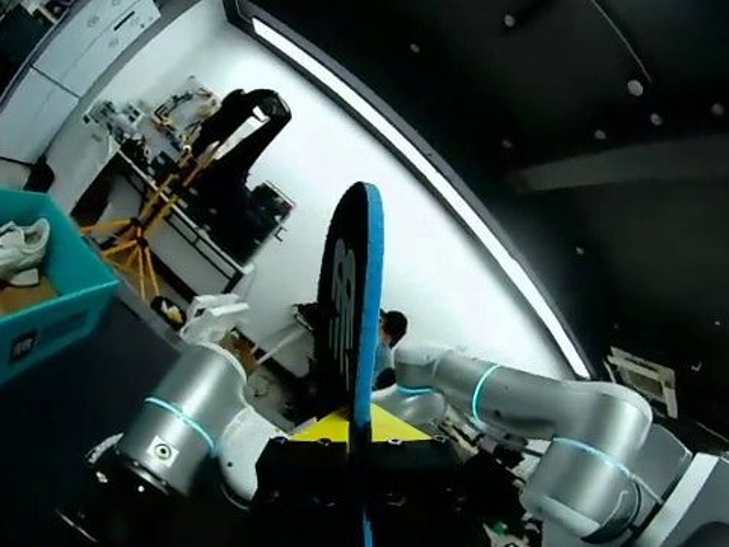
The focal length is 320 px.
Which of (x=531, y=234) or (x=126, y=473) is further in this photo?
(x=531, y=234)

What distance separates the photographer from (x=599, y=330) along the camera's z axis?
3.52 metres

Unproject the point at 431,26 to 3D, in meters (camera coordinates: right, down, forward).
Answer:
(0.578, -2.140, 2.104)

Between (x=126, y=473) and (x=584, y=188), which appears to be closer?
(x=126, y=473)

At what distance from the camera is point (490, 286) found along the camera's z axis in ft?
11.55

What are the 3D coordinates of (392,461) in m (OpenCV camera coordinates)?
(0.007, 0.049, 0.073)

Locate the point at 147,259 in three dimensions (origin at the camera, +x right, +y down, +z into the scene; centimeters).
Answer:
(-160.7, -12.0, 197.6)

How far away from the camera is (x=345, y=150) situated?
301.0 centimetres

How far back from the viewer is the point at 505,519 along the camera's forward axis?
99.91 inches

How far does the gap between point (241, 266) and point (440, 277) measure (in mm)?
2026

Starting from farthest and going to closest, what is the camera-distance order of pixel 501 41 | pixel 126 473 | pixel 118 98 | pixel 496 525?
pixel 496 525 > pixel 118 98 > pixel 501 41 > pixel 126 473

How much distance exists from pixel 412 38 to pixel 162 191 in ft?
8.55

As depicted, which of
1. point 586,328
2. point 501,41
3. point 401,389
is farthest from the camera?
point 586,328

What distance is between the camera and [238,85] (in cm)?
269.6

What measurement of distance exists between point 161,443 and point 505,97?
299.6 centimetres

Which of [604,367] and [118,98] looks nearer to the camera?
[118,98]

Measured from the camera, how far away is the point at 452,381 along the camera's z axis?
19.67 inches

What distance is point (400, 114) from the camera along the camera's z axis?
2.75 metres

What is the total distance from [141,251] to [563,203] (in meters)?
3.85

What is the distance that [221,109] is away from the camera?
1938 mm

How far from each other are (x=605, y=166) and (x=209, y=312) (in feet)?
9.76

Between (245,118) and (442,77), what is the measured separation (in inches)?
75.57

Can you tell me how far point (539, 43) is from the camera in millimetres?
1518
